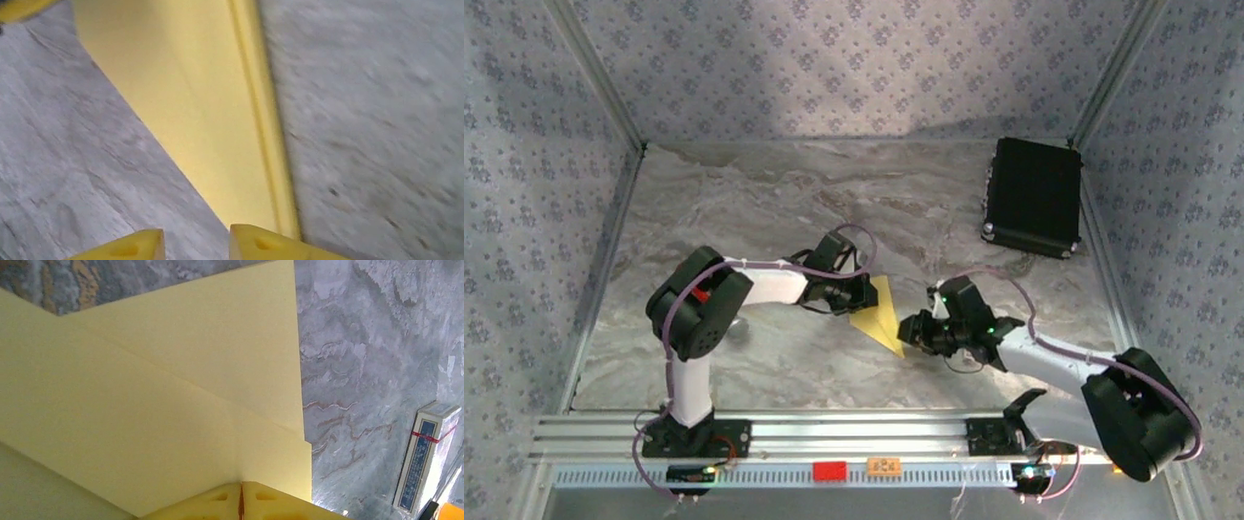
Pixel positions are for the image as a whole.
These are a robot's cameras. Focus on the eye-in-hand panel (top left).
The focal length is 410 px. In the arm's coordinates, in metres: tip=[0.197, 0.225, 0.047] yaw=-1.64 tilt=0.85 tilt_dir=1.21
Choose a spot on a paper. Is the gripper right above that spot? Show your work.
Paper: pixel (171, 48)
Going straight down, the gripper lands at: (282, 199)
Error right in the picture ≈ -0.044 m
Error up in the picture ≈ 0.039 m
Picture right, in the arm's axes = (cos(yaw), sin(yaw)) = (cos(-1.64), sin(-1.64)) = (-0.069, -0.998)
Picture up, in the arm's axes = (-sin(yaw), cos(yaw)) = (0.998, -0.069)
Move = error right × picture right + error up × picture up = -0.044 × (-0.069, -0.998) + 0.039 × (0.998, -0.069) = (0.042, 0.041) m
New position = tip + move = (0.197, 0.225) + (0.042, 0.041) = (0.239, 0.266) m
Length of the move = √(0.042² + 0.041²) = 0.059 m
Lined up (within 0.02 m)? 0.059 ≥ 0.02, so no
